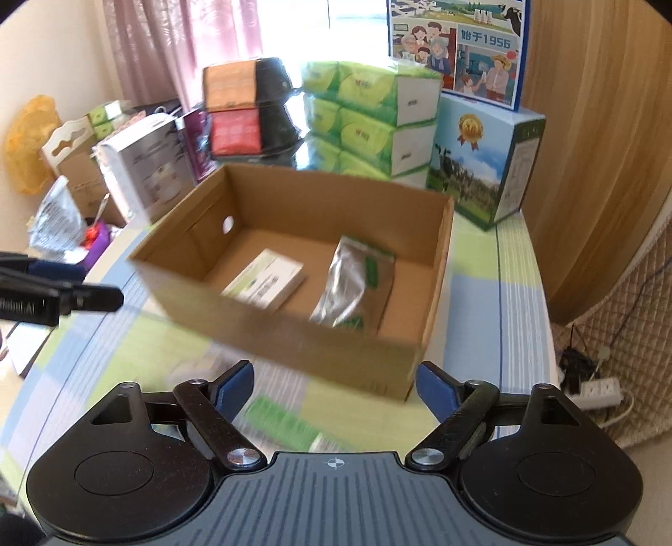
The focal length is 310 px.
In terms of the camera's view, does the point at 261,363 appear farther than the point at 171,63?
No

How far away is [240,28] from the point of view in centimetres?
100.4

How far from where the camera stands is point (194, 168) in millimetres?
595

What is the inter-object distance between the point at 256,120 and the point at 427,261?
0.377 metres

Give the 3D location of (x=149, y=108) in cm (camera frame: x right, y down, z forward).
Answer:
(-99.3, -96.9, 124.8)

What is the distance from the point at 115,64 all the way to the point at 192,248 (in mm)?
1824

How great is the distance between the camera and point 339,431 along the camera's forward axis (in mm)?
307

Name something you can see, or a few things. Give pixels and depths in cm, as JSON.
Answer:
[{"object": "green-and-white packet", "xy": [290, 422], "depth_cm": 26.4}]

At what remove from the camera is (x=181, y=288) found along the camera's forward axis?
0.292 meters

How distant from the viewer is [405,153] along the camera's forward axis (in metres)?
0.429

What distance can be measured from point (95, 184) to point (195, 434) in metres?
1.318

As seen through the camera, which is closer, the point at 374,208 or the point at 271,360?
the point at 271,360

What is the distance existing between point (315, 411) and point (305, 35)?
5.101 feet

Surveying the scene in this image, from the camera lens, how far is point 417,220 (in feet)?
1.264

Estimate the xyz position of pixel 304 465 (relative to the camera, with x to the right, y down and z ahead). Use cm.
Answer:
(-0.6, 3.4, 5.5)

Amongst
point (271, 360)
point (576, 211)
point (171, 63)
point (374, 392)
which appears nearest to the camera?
point (374, 392)

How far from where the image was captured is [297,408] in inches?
12.89

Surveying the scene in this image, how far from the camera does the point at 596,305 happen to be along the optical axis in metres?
0.656
